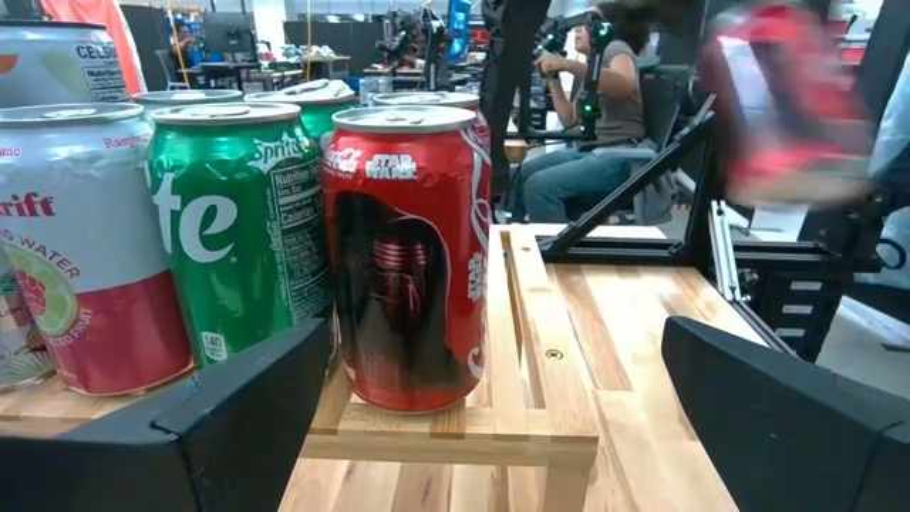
If this photo were mirrored left-to-right, would the green can at column 235, row 187 then appear to the right of the red Coca-Cola can at column 405, row 164?
A: no
B: yes
B
Would a gripper moving from the red Coca-Cola can at column 405, row 164 to the green can at column 235, row 187 need to go rightward in the frame?
A: no
B: yes
A
